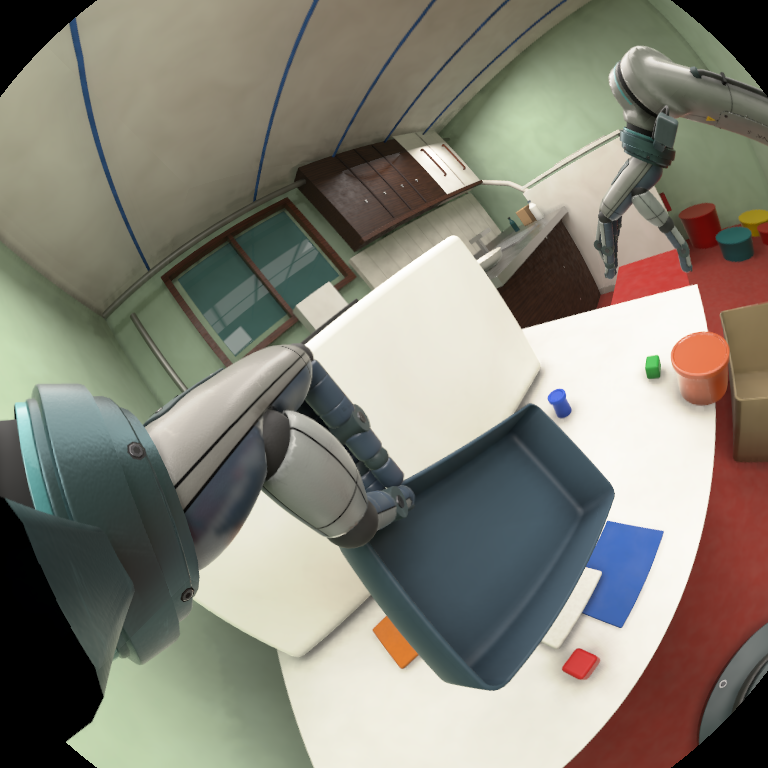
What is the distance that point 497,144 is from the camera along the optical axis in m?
2.53

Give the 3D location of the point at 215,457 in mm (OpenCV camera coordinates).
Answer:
(-38, 16, 56)

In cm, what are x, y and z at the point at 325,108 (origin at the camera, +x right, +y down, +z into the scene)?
(-42.6, -200.7, 139.2)

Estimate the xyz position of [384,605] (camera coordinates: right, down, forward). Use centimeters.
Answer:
(0.0, 12.4, 12.9)

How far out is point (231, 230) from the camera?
1921 millimetres

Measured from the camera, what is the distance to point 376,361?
1.602ft

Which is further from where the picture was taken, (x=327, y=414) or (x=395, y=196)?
(x=395, y=196)

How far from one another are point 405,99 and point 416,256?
1.64m

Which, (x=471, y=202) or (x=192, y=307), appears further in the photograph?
(x=471, y=202)

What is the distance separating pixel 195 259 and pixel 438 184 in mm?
2443

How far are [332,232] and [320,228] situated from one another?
0.394 feet

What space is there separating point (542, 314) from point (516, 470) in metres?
1.85

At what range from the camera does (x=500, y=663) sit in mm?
97

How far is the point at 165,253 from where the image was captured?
163.7 cm

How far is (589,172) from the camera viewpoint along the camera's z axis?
1575 mm

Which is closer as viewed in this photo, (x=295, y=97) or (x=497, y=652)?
(x=497, y=652)

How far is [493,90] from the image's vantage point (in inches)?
76.36

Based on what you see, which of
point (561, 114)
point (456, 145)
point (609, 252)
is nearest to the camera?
point (609, 252)

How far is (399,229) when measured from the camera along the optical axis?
2510 mm

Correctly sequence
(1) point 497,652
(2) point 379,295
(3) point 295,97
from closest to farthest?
(1) point 497,652 < (2) point 379,295 < (3) point 295,97

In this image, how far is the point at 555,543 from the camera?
197 mm

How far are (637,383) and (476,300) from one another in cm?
39.1

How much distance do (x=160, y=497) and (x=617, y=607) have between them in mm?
407
